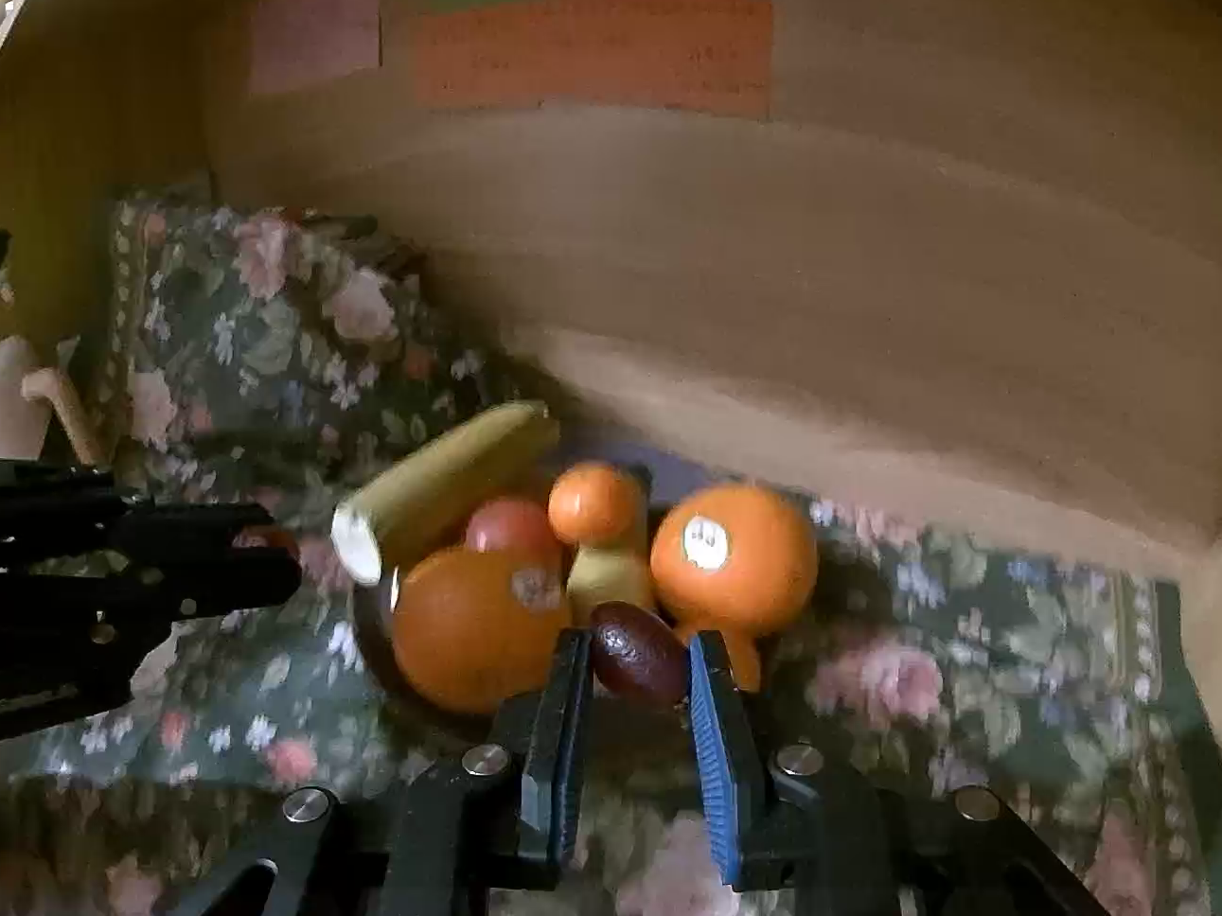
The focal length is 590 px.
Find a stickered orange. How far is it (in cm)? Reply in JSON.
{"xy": [732, 558], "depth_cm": 20.3}
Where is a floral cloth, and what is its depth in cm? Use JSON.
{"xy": [982, 667], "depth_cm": 23.3}
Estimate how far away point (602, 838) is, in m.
0.178
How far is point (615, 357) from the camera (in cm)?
33.1
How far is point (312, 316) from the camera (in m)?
0.268
